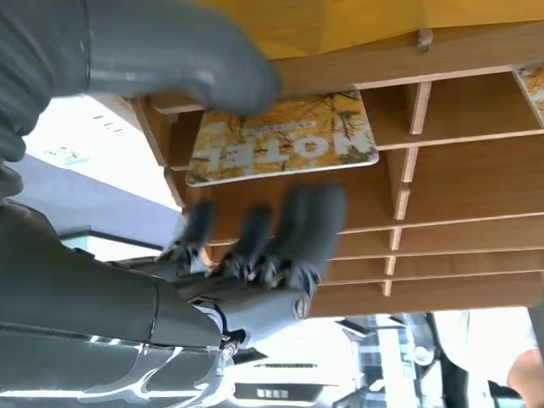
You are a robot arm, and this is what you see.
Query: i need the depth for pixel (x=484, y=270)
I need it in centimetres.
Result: 21.1 centimetres
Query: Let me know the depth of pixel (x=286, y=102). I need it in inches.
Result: 5.0 inches
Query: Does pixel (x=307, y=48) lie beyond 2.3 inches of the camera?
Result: yep
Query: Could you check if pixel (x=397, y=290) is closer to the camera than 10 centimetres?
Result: nope
